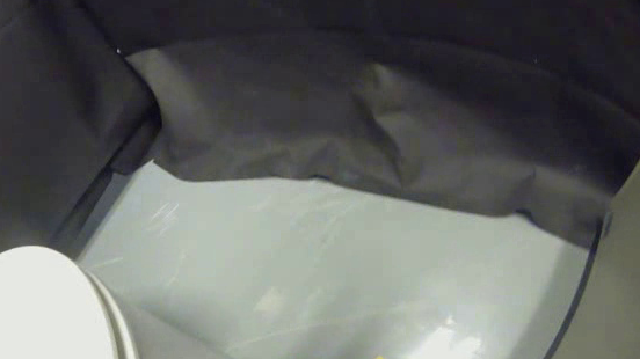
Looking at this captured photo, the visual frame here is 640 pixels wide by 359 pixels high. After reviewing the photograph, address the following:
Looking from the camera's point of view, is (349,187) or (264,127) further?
(264,127)

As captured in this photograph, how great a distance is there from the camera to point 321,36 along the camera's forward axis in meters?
0.59

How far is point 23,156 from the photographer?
55.7 centimetres

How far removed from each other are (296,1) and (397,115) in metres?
0.26

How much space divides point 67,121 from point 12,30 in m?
0.25

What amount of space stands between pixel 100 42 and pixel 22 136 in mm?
289

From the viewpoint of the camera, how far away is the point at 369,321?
485 millimetres

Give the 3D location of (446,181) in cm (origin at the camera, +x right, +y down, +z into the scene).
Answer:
(21.6, -0.4, 61.5)

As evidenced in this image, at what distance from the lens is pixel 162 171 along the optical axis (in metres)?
0.81

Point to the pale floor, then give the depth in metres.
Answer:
[347,268], 0.550 metres

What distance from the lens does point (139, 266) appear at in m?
0.64

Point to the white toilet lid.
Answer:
(14,344)

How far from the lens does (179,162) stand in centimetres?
80.8

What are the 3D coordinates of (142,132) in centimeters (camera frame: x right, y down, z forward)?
(-43.0, -14.5, 86.8)

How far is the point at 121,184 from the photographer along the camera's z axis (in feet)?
2.69

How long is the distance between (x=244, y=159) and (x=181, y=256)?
0.25 m

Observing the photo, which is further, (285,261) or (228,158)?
(228,158)

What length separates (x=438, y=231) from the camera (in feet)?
1.84

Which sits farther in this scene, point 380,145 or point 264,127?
point 264,127
